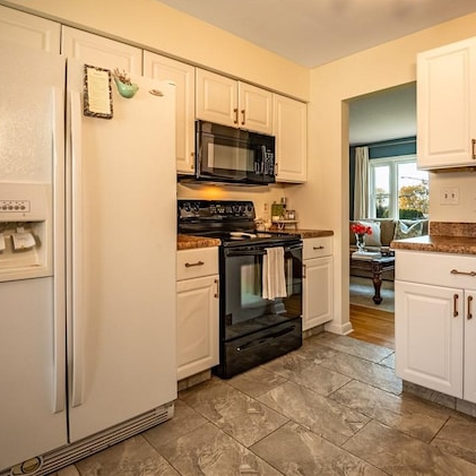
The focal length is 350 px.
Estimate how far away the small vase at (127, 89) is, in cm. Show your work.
Edge pixels: (114, 81), (138, 88)
Actual size ≈ 11.5 cm
Size in pixels = sqrt((138 - 114)^2 + (88 - 81)^2) = 25 px
Distance from the camera = focal length * actual size / size in pixels = 350 * 11.5 / 25 = 161.0 cm
